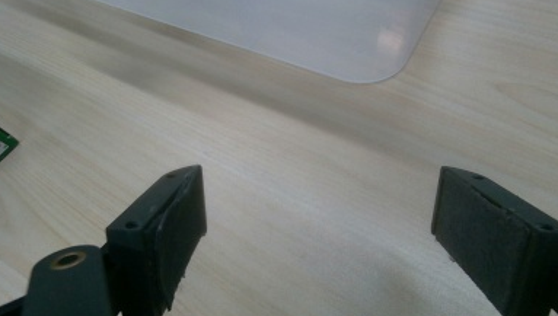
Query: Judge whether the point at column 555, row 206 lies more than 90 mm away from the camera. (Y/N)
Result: Y
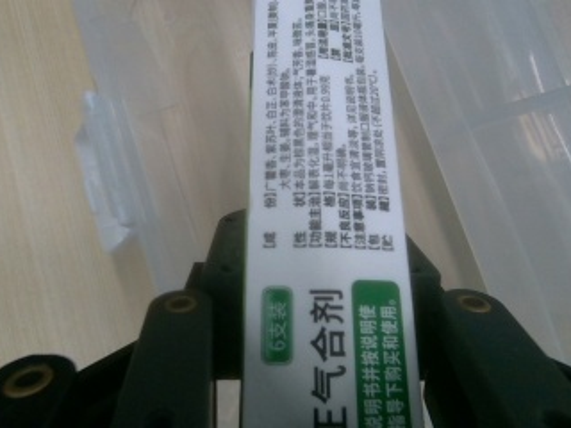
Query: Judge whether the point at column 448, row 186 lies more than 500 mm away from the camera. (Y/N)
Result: N
